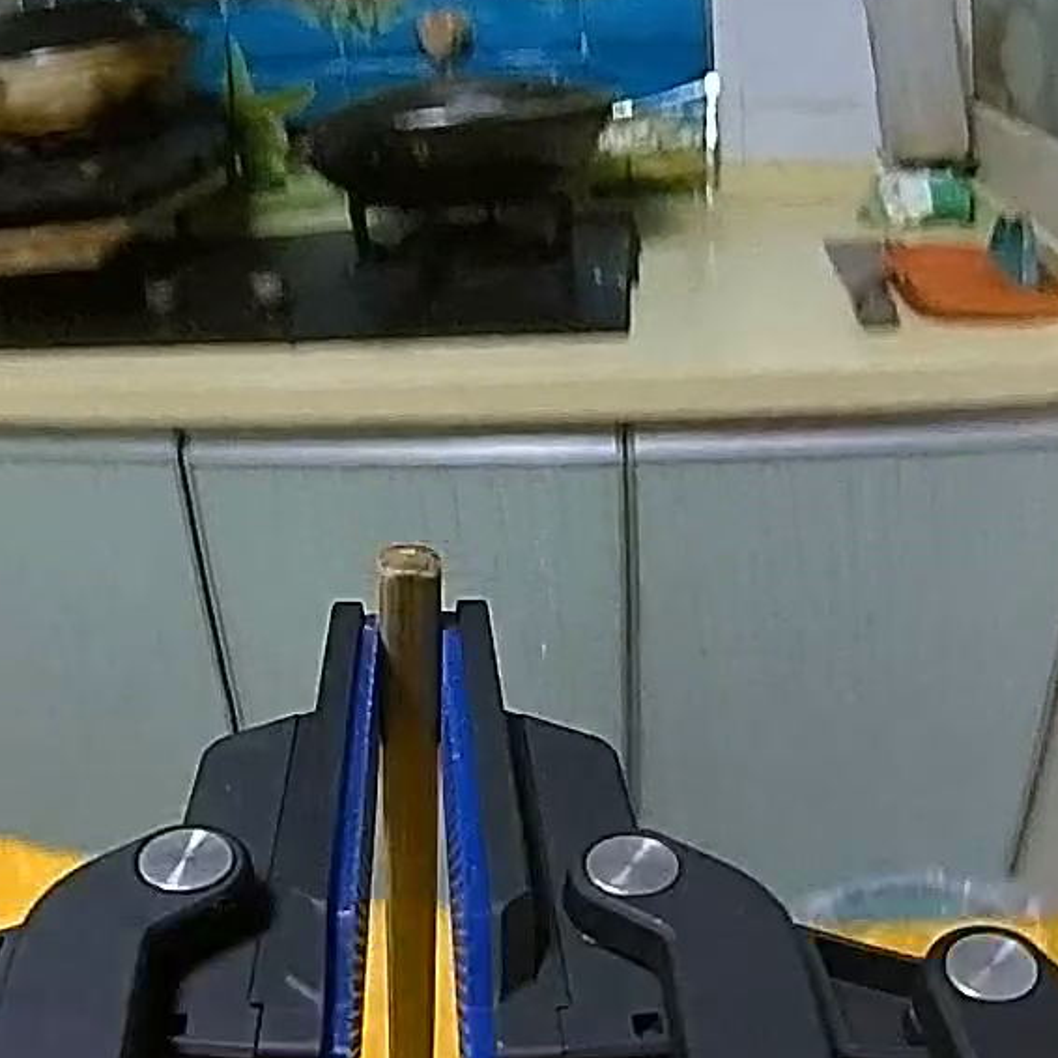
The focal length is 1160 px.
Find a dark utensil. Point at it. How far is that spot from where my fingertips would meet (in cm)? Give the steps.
Where the fingertips would meet: at (417, 679), depth ≈ 12.9 cm
Dark utensil: at (434, 142), depth ≈ 96.0 cm
Forward = object depth - fingertip depth = 96.0 - 12.9 = 83.1 cm
Right of the fingertips ≈ 2.1 cm
Down from the fingertips ≈ -22.1 cm
Straight-line distance = sqrt(forward^2 + right^2 + down^2) = sqrt(83.1^2 + 2.1^2 + (-22.1)^2) = 86.0 cm
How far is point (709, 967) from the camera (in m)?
0.064
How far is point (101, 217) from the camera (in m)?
1.052
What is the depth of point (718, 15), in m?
1.264
